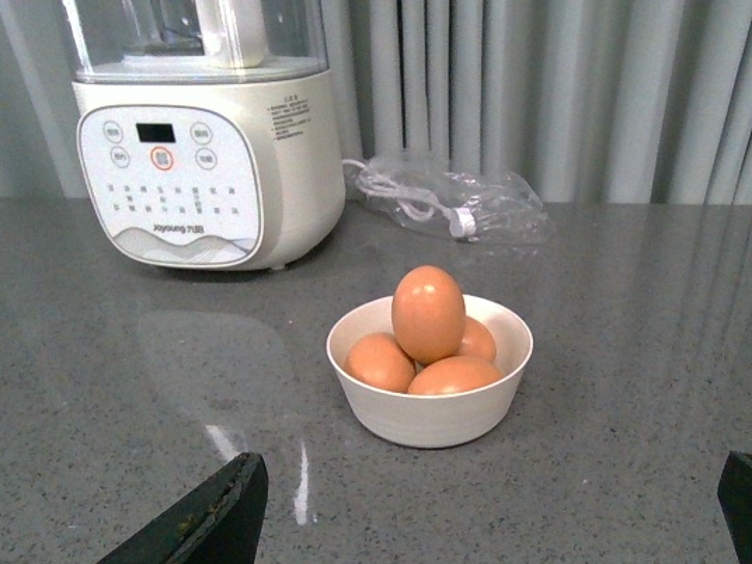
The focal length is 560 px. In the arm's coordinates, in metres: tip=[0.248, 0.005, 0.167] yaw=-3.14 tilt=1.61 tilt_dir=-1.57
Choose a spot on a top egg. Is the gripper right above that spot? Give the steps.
Top egg: pixel (430, 313)
Going straight down, the gripper lands: below the image
Offset right in the image ≈ -0.016 m
Offset up in the image ≈ 0.195 m
Image right, in the arm's axes = (cos(yaw), sin(yaw)) = (cos(-3.14), sin(-3.14)) = (-1.000, -0.002)
Image up, in the arm's axes = (-sin(yaw), cos(yaw)) = (0.002, -1.000)
Move = offset right * image right + offset up * image up = -0.016 * (-1.000, -0.002) + 0.195 * (0.002, -1.000) = (0.016, -0.195) m
New position = tip + move = (0.248, 0.005) + (0.016, -0.195) = (0.264, -0.190) m
Length of the move = sqrt(0.016^2 + (-0.195)^2) = 0.196 m
Lined up (within 0.02 m)? 0.196 >= 0.02, so no
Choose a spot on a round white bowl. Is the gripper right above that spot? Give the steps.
Round white bowl: pixel (430, 413)
Going straight down, the gripper lands: below the image
Offset right in the image ≈ -0.016 m
Offset up in the image ≈ 0.155 m
Image right, in the arm's axes = (cos(yaw), sin(yaw)) = (cos(-3.14), sin(-3.14)) = (-1.000, -0.002)
Image up, in the arm's axes = (-sin(yaw), cos(yaw)) = (0.002, -1.000)
Move = offset right * image right + offset up * image up = -0.016 * (-1.000, -0.002) + 0.155 * (0.002, -1.000) = (0.016, -0.155) m
New position = tip + move = (0.248, 0.005) + (0.016, -0.155) = (0.264, -0.150) m
Length of the move = sqrt(0.016^2 + (-0.155)^2) = 0.156 m
Lined up (within 0.02 m)? 0.156 >= 0.02, so no
